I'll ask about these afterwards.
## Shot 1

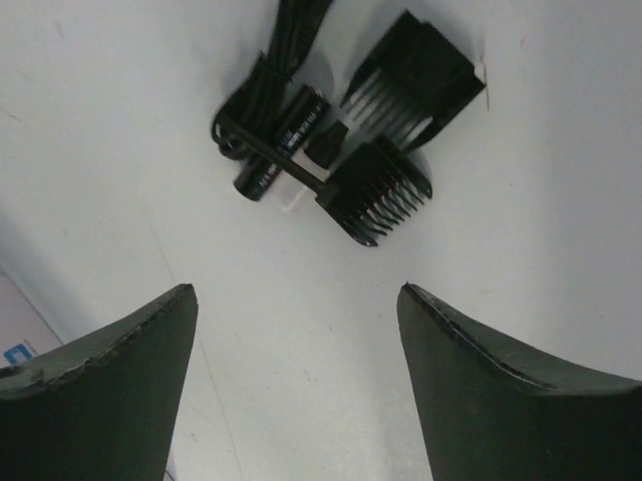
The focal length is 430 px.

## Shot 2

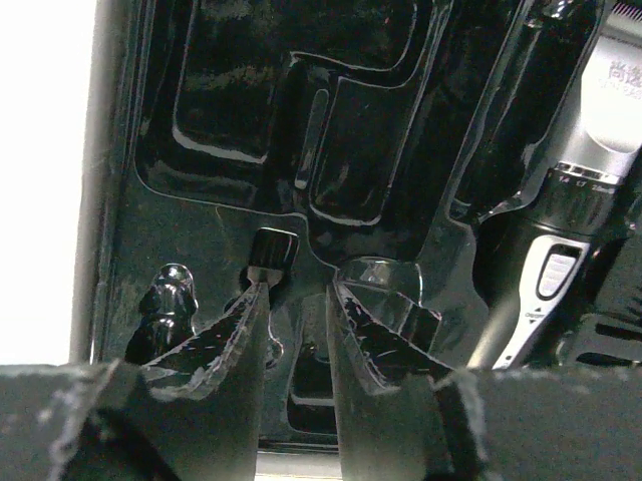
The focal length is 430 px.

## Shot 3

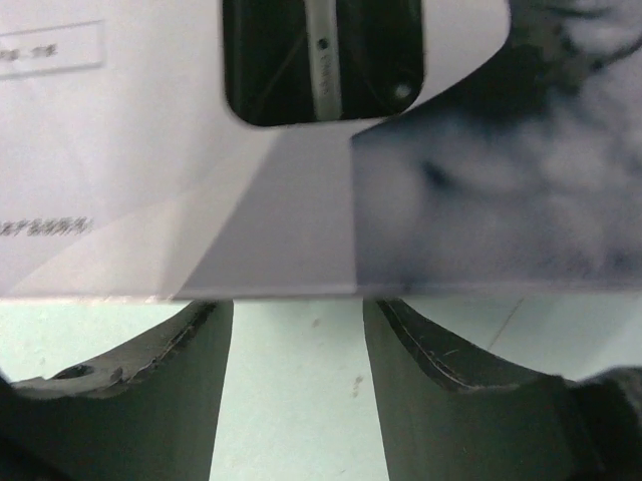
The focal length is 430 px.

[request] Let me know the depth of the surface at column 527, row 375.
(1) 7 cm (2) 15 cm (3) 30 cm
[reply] (1)
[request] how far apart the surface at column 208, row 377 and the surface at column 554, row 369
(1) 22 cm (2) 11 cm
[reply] (2)
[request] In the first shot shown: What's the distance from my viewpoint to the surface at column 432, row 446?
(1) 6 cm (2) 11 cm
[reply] (2)
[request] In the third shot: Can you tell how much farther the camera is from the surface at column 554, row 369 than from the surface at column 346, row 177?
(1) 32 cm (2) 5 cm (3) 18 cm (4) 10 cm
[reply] (2)
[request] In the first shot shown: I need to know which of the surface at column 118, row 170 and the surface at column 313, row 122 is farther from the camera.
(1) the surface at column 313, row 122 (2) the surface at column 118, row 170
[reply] (2)
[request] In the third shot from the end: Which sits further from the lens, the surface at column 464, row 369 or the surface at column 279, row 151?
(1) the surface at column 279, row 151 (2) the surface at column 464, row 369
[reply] (1)
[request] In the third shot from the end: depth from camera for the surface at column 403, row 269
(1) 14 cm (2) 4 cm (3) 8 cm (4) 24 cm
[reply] (4)
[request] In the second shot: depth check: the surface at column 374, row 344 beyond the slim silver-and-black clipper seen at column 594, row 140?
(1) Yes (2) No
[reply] (2)
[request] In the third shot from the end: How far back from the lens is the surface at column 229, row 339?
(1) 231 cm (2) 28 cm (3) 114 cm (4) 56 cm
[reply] (2)
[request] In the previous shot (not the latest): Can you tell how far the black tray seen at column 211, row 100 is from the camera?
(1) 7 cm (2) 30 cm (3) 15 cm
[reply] (3)
